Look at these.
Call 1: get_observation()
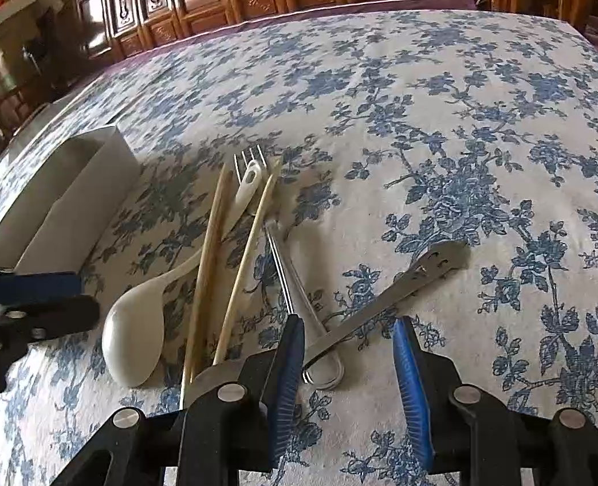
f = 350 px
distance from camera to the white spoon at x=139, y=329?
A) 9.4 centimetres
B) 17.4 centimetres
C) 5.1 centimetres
B)
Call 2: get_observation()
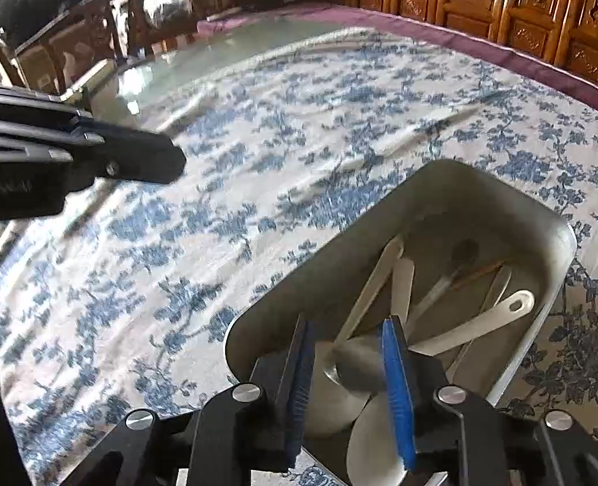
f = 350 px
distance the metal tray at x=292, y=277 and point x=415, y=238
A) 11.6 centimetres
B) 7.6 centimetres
A)
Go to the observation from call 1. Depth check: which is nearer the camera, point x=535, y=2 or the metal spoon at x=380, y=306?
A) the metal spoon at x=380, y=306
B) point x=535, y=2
A)
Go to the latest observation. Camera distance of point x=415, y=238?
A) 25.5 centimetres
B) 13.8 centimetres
A)
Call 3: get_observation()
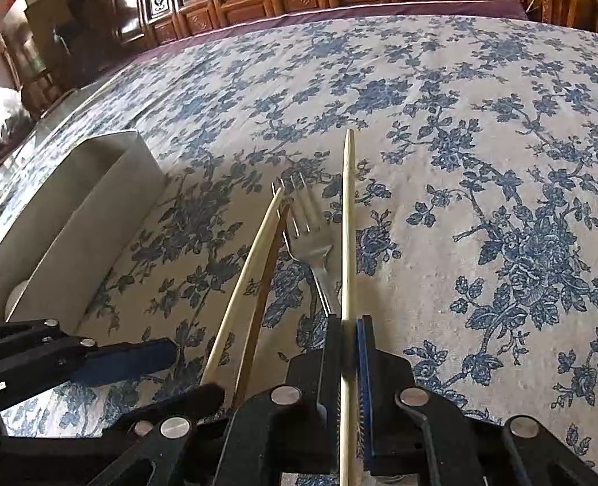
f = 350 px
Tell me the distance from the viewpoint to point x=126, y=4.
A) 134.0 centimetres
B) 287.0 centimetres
A)
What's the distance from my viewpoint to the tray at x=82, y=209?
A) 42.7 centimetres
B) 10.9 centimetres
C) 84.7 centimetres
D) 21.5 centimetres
D)
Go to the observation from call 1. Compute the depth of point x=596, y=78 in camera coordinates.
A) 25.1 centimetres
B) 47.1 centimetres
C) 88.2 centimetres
A)
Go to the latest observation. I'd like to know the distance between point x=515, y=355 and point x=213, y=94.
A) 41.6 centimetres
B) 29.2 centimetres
A)
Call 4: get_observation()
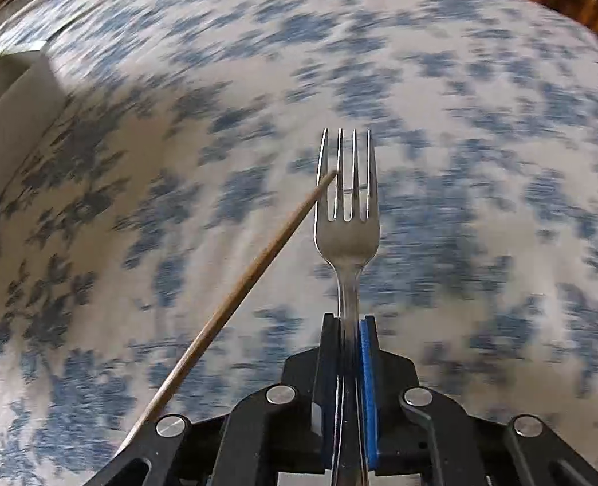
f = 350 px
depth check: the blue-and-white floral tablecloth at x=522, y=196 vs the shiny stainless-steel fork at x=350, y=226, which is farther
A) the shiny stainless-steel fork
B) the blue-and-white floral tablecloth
B)
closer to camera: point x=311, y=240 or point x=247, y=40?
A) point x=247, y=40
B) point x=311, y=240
B)
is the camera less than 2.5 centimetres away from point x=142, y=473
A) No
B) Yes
A)
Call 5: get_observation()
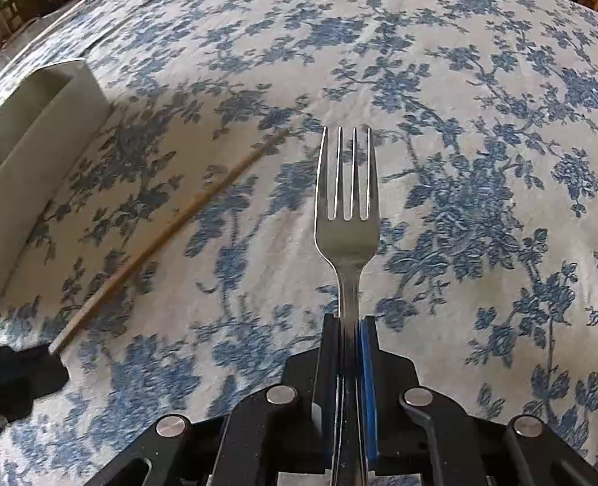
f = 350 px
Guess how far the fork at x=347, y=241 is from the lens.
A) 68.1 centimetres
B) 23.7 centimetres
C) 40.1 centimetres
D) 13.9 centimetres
D)
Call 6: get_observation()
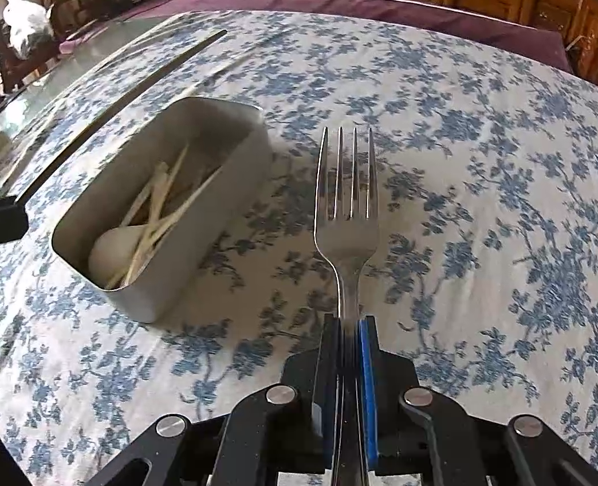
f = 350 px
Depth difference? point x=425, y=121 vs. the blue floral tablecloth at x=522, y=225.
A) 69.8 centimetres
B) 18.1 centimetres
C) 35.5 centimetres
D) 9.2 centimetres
D)
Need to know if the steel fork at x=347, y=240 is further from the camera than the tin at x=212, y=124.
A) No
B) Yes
A)
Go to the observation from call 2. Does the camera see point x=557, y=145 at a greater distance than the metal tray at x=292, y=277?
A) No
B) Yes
B)
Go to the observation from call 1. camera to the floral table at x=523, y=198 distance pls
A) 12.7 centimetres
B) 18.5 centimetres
B)
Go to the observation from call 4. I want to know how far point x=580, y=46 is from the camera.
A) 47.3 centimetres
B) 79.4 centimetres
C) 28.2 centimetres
C)
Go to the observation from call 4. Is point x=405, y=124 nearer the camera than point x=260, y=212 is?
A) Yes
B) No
B)
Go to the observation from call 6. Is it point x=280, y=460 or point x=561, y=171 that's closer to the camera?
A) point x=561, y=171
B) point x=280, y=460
B)
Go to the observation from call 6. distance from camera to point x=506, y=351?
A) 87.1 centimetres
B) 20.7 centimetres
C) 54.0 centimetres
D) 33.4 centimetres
B)
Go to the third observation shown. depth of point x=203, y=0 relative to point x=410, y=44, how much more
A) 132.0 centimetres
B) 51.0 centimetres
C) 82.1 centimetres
C)
